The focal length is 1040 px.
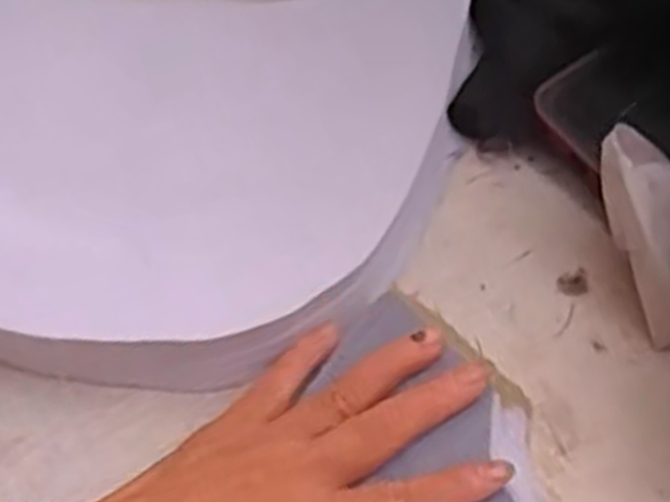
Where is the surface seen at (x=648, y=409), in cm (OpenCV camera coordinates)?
(12.5, 6.3, 41.3)

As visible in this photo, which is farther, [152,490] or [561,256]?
[561,256]

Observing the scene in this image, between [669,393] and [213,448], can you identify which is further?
[669,393]

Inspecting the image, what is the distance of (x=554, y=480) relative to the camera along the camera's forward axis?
1.309 feet

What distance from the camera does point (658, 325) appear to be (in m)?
0.41

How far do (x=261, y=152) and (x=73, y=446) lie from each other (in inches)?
5.78

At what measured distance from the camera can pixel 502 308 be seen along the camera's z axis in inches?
17.34

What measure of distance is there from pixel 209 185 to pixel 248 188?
17 mm

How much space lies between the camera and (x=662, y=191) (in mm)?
437

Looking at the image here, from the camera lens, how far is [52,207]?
0.44 m

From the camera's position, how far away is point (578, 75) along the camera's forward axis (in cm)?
47.7

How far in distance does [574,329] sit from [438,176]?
0.09m

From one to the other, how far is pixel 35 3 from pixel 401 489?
293mm

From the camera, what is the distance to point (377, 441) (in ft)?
1.23

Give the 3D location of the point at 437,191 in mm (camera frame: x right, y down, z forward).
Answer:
(47, -27, 470)

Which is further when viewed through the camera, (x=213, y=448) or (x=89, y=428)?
(x=89, y=428)

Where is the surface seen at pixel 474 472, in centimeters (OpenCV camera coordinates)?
(5.0, 7.9, 37.0)

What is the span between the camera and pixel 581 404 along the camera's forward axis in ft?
1.36

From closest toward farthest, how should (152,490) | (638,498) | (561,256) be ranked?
(152,490) < (638,498) < (561,256)

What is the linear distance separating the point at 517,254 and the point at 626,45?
113mm

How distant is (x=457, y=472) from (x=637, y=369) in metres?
0.10

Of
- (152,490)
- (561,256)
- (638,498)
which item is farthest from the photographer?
(561,256)

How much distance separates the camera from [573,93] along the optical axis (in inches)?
18.60
